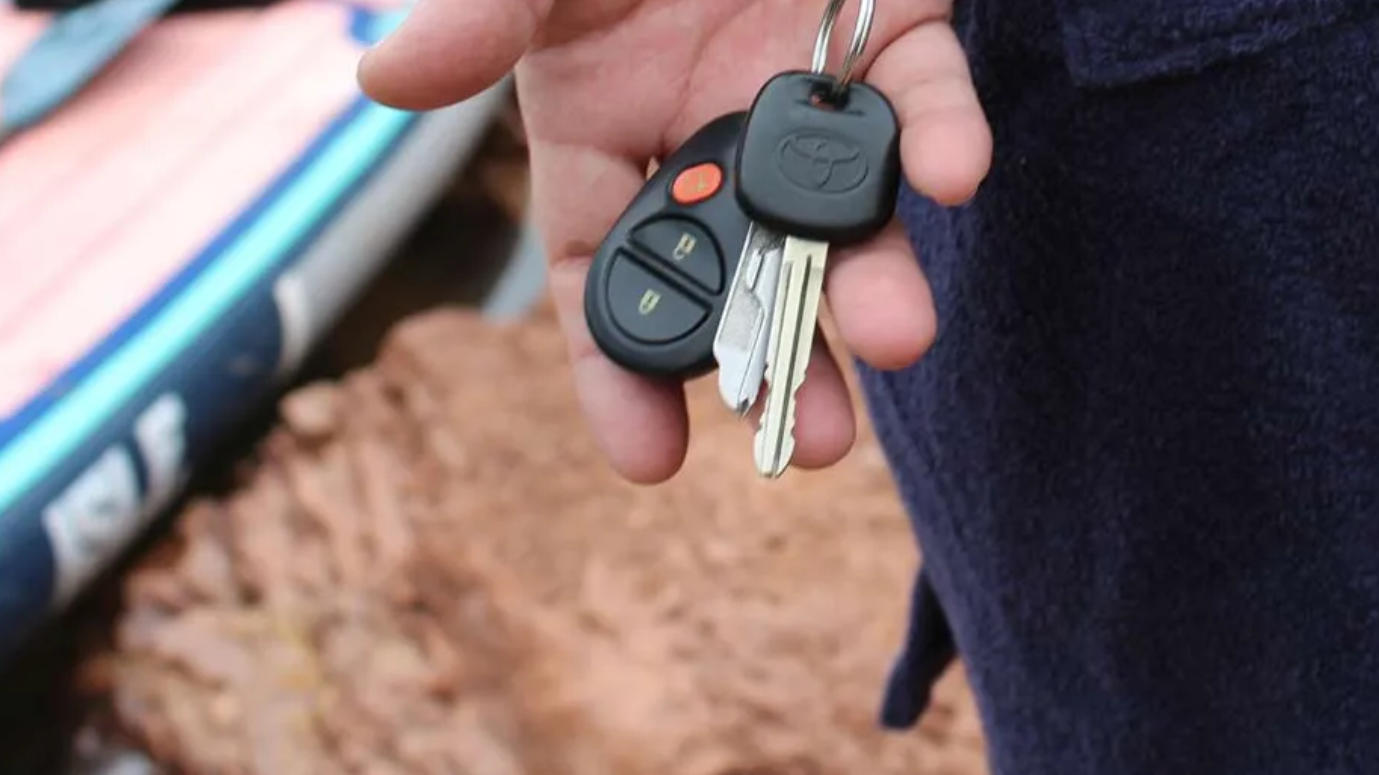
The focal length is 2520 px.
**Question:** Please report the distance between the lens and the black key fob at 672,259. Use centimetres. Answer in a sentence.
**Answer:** In camera coordinates, the black key fob at 672,259 has a depth of 49.6 cm.

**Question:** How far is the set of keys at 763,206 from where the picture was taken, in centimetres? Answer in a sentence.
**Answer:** The camera sees the set of keys at 763,206 at a depth of 48.3 cm.

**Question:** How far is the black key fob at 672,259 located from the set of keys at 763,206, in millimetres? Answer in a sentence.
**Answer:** From the black key fob at 672,259 to the set of keys at 763,206 it is 25 mm.

